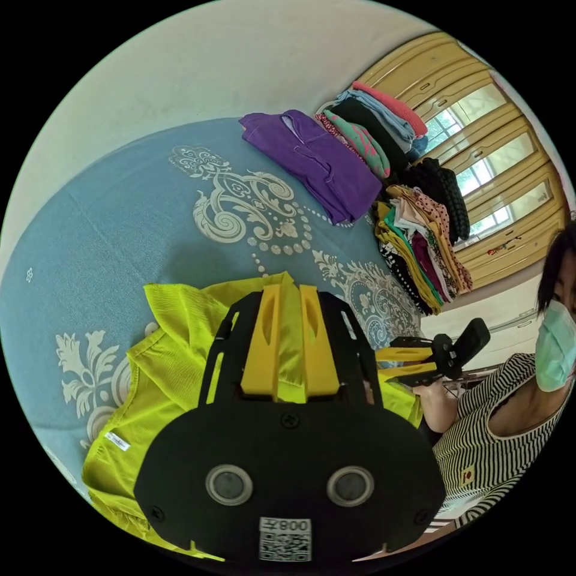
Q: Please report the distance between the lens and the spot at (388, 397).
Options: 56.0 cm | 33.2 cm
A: 33.2 cm
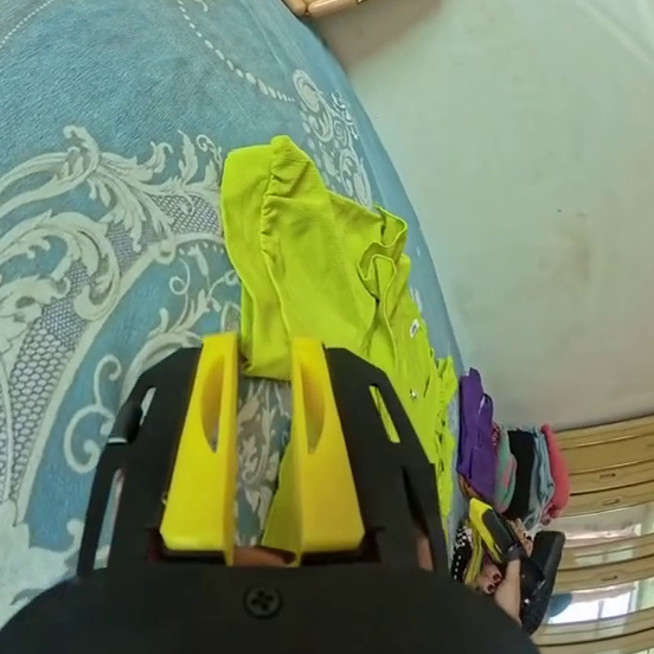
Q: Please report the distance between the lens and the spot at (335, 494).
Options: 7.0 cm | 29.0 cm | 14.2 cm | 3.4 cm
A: 7.0 cm
